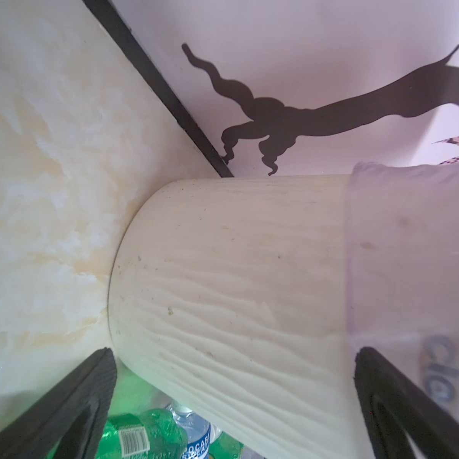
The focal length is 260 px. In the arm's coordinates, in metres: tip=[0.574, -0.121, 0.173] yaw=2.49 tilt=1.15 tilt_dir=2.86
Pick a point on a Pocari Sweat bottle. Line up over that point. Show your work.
Pocari Sweat bottle: at (194, 424)
Where the gripper would land: (8, 292)
Error right in the image: about 0.134 m
Error up in the image: about -0.187 m
Image right, in the arm's axes = (cos(yaw), sin(yaw)) = (cos(2.49), sin(2.49)) = (-0.795, 0.606)
Image up, in the arm's axes = (-sin(yaw), cos(yaw)) = (-0.606, -0.795)
Move = error right * image right + error up * image up = 0.134 * (-0.795, 0.606) + (-0.187) * (-0.606, -0.795) = (0.007, 0.230) m
Goal = tip + move = (0.574, -0.121) + (0.007, 0.230) = (0.581, 0.109) m
Distance to move = sqrt(0.007^2 + 0.230^2) = 0.230 m
Lined up to begin with (within 0.02 m)? 0.230 >= 0.02, so no
